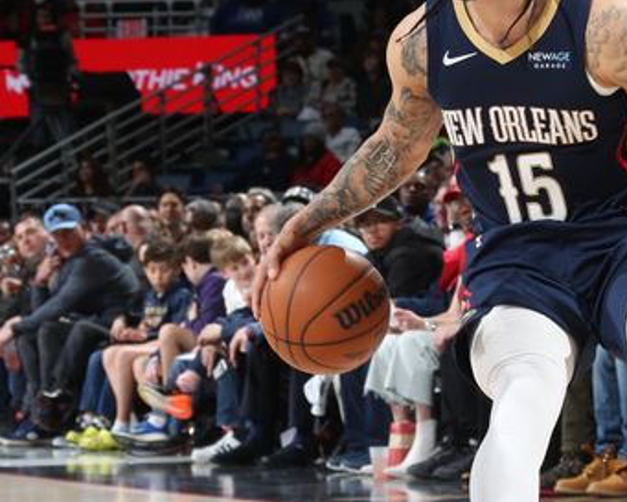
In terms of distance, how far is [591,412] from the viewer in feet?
30.9

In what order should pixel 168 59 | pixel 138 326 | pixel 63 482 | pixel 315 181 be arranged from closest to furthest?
pixel 63 482, pixel 138 326, pixel 315 181, pixel 168 59

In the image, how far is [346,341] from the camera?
5425 mm

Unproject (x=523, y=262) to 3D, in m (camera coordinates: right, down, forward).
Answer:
(0.47, 0.02, 4.96)

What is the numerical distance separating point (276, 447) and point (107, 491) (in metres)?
1.70

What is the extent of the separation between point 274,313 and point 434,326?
4.34 m

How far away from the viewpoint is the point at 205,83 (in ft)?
59.3

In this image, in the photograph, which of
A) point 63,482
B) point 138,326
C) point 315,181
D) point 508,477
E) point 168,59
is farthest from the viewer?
point 168,59

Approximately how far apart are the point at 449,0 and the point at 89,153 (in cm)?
1331

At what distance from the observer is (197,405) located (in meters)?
11.2

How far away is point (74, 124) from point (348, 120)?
2641 millimetres

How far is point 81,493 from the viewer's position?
9.09 metres

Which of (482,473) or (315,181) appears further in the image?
(315,181)

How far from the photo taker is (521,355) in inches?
187

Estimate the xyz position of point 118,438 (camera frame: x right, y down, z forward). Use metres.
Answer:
(-1.02, 0.98, 11.53)

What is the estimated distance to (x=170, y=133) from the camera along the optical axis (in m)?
18.5

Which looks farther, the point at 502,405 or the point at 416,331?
the point at 416,331

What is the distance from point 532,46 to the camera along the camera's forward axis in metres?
4.84

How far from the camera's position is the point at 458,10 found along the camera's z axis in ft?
16.4

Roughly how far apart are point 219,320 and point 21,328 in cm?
175

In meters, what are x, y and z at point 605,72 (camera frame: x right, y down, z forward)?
(0.64, -0.39, 4.81)

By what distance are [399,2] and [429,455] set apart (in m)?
9.36
